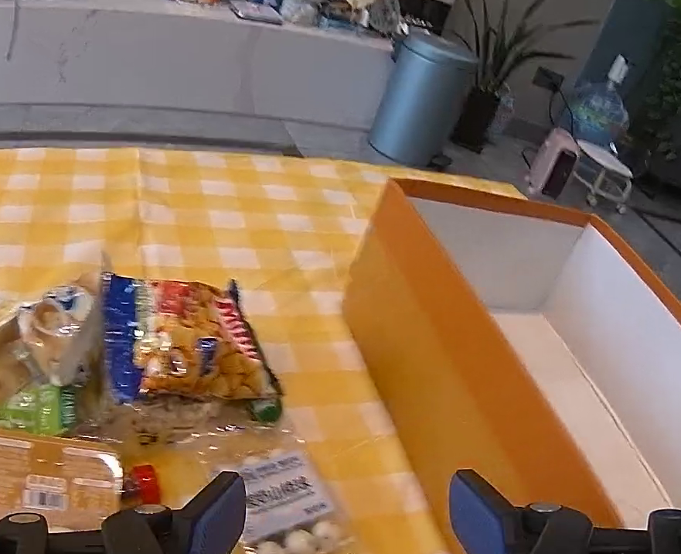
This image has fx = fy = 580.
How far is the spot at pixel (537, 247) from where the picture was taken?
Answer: About 48 centimeters from the camera.
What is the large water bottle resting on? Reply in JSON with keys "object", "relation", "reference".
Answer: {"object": "large water bottle", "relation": "on", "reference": "small white stool"}
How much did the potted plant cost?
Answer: Can't tell from the photo
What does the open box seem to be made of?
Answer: Cardboard
